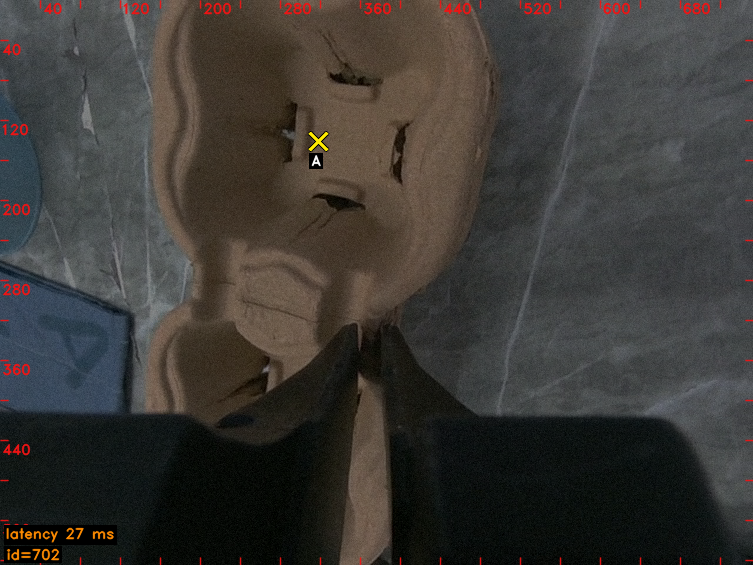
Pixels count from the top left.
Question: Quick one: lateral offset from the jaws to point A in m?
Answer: 0.021 m to the left, more or less.

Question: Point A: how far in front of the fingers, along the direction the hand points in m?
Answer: About 0.072 m along the axis.

